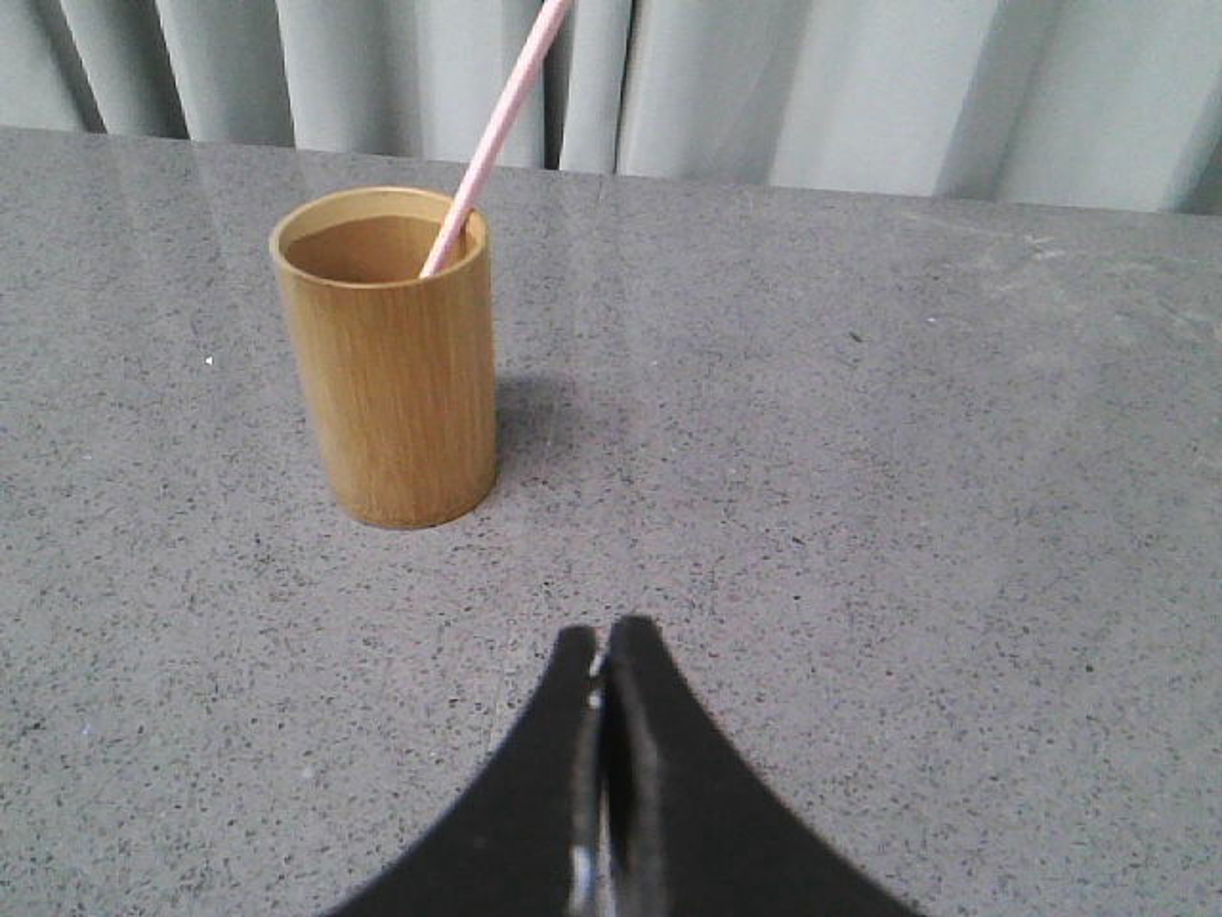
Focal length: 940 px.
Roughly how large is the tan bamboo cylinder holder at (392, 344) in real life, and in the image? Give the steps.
Real span ~ 14.6 cm
Opposite edges: (376, 187), (393, 527)
Span in the image = sqrt((393 - 376)**2 + (527 - 187)**2) = 340 px
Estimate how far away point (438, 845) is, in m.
0.070
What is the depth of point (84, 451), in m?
0.453
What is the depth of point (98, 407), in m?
0.478
